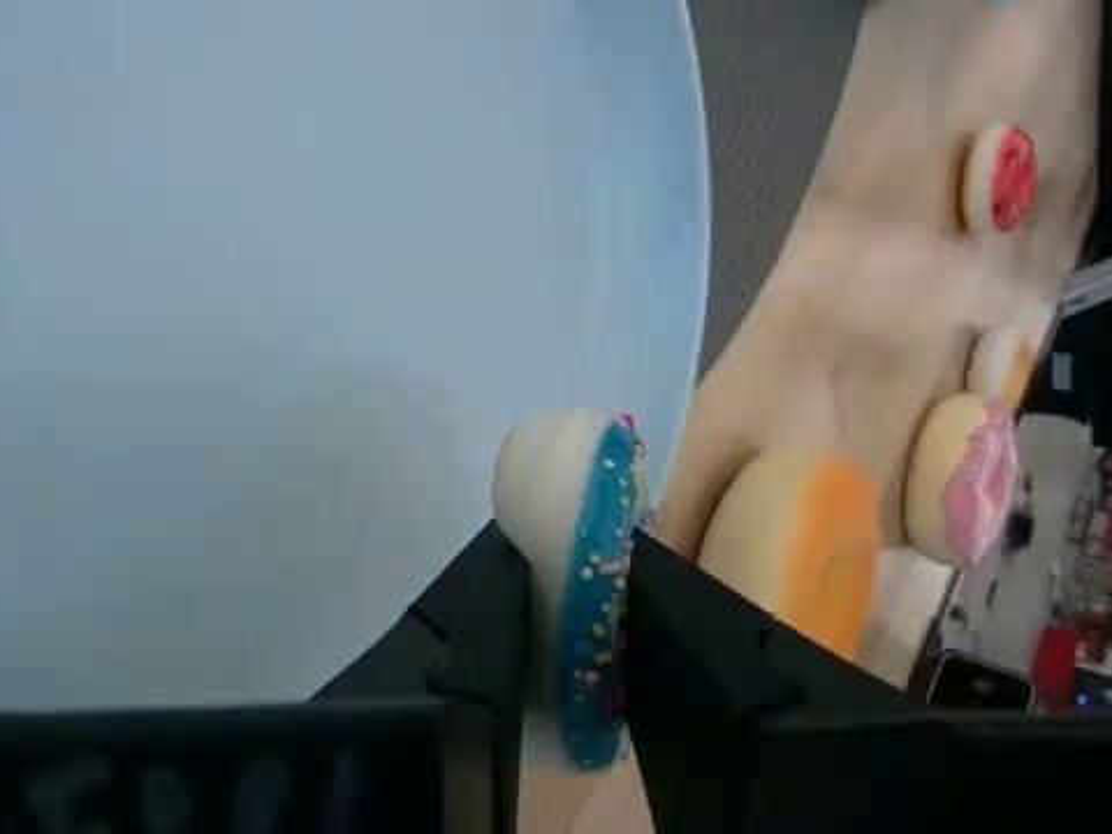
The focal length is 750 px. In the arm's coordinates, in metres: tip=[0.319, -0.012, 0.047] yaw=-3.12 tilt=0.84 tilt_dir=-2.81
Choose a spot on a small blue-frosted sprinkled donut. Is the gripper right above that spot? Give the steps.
Small blue-frosted sprinkled donut: pixel (575, 473)
Going straight down, the gripper lands at: (423, 515)
Gap right in the picture ≈ -0.017 m (as if seen from straight overhead; perspective puts the point's pixel right of the landing spot)
Gap up in the picture ≈ 0.016 m
Picture right, in the arm's axes = (cos(yaw), sin(yaw)) = (cos(-3.12), sin(-3.12)) = (-1.000, -0.022)
Picture up, in the arm's axes = (-sin(yaw), cos(yaw)) = (0.022, -1.000)
Move = gap right · picture right + gap up · picture up = -0.017 · (-1.000, -0.022) + 0.016 · (0.022, -1.000) = (0.017, -0.016) m
Target = tip + move = (0.319, -0.012) + (0.017, -0.016) = (0.336, -0.028) m
Distance to move = √(0.017² + (-0.016)²) = 0.023 m
Lined up (within 0.02 m)? 0.023 ≥ 0.02, so no
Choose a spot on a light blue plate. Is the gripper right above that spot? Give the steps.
Light blue plate: pixel (179, 304)
Going straight down, the gripper lands at: (423, 515)
Gap right in the picture ≈ -0.040 m
Gap up in the picture ≈ 0.036 m
Picture right, in the arm's axes = (cos(yaw), sin(yaw)) = (cos(-3.12), sin(-3.12)) = (-1.000, -0.022)
Picture up, in the arm's axes = (-sin(yaw), cos(yaw)) = (0.022, -1.000)
Move = gap right · picture right + gap up · picture up = -0.040 · (-1.000, -0.022) + 0.036 · (0.022, -1.000) = (0.041, -0.035) m
Target = tip + move = (0.319, -0.012) + (0.041, -0.035) = (0.360, -0.047) m
Distance to move = √(0.041² + (-0.035)²) = 0.054 m
Lined up (within 0.02 m)? 0.054 ≥ 0.02, so no
